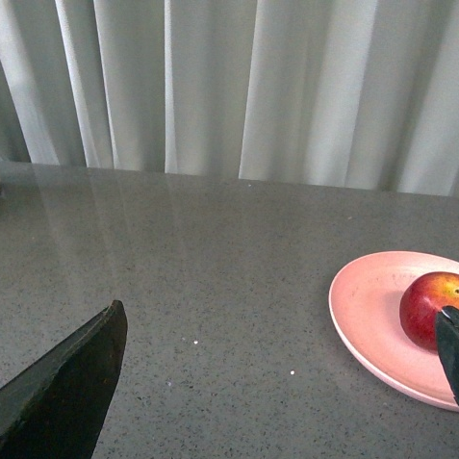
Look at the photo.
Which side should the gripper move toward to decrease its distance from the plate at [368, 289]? right
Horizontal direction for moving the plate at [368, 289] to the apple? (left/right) right
